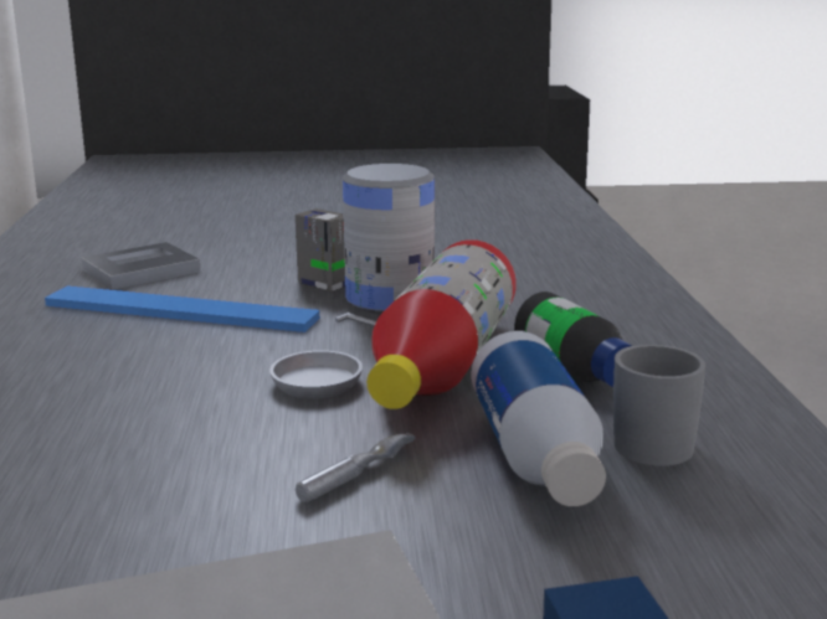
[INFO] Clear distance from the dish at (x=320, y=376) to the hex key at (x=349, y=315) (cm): 8.1 cm
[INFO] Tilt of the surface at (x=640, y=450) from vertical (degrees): 5 deg
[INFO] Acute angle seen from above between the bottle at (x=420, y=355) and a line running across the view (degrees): 73 deg
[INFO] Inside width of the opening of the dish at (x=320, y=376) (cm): 5.8 cm
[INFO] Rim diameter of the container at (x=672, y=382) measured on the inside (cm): 4.5 cm
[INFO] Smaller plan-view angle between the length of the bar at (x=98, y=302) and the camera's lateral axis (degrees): 16 deg
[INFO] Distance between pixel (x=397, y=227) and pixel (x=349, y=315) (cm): 8.1 cm
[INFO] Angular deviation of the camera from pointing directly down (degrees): 70 deg
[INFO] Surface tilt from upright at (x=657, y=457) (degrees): 5 deg
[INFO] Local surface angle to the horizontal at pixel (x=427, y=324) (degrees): 34 deg
